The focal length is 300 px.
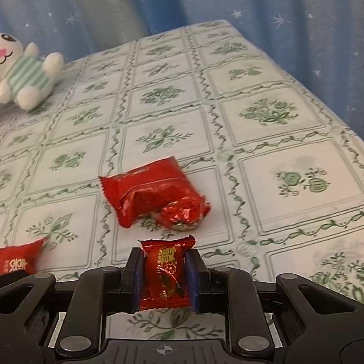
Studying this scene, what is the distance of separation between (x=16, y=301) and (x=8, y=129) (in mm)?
423

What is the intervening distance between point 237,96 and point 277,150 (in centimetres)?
9.4

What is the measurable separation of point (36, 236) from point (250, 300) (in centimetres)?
21.3

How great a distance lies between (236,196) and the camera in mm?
216

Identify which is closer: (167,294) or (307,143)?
(167,294)

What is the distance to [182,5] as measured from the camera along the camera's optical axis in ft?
1.90

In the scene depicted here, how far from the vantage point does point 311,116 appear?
0.837 ft

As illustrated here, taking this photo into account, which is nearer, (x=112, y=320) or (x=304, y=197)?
(x=112, y=320)

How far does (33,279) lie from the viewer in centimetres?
8.3

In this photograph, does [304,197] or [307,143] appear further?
[307,143]

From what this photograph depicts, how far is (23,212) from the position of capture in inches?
10.17

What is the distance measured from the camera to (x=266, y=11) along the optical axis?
0.57m

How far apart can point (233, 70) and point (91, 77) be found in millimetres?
239

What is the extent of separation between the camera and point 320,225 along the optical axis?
0.592ft

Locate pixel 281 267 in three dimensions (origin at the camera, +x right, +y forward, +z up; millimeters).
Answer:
(59, 169, -50)

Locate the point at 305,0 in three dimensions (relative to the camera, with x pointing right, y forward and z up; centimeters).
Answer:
(26.5, 52.0, 38.1)

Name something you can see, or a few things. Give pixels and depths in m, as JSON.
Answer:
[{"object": "small red candy", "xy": [166, 276], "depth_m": 0.127}]

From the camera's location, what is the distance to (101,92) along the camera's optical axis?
0.40 meters
